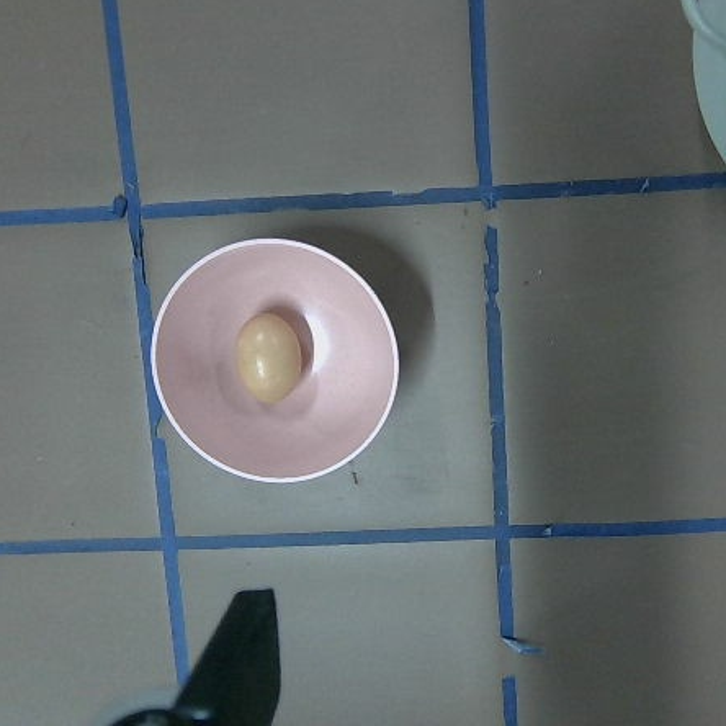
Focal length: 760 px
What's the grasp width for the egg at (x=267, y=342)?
0.041 metres
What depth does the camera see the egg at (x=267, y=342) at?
0.481 metres
